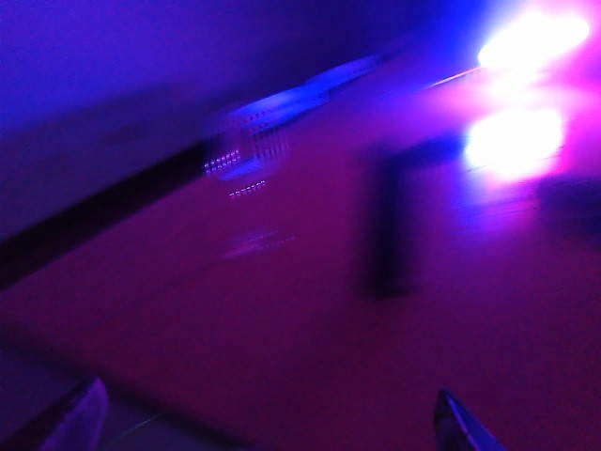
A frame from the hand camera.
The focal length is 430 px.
1. Who's farther from the camera here, pixel 465,264 or pixel 239,408?
pixel 465,264
2. From where this photo was taken, how far away is pixel 423,92?
1.4 m
3. What is the depth separation between pixel 454,229 and pixel 439,84, the farther of the two?
0.8 m
4. For this image, is pixel 444,69 less than 0.9 m away from the camera?
no
5. Depth to pixel 432,95, please.
1.4 m
